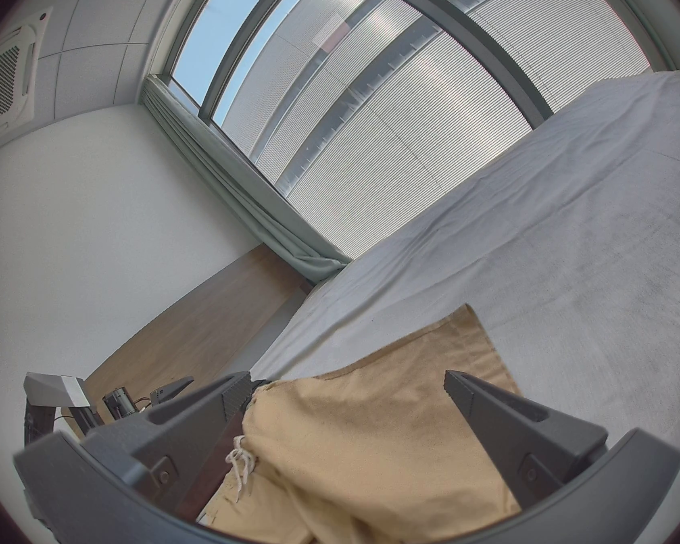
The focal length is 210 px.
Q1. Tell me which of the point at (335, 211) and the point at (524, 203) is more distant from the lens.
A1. the point at (335, 211)

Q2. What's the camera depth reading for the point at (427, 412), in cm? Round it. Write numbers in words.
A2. sixteen centimetres

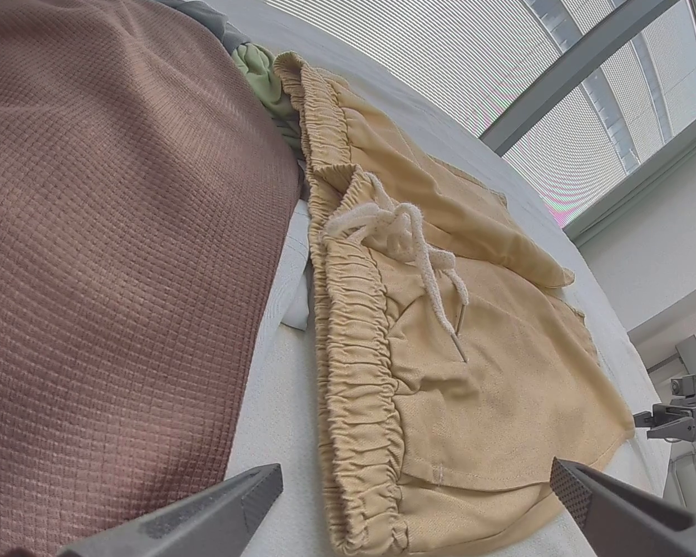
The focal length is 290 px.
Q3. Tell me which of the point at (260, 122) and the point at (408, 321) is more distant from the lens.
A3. the point at (260, 122)

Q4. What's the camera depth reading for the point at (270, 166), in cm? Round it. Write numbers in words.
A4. sixteen centimetres

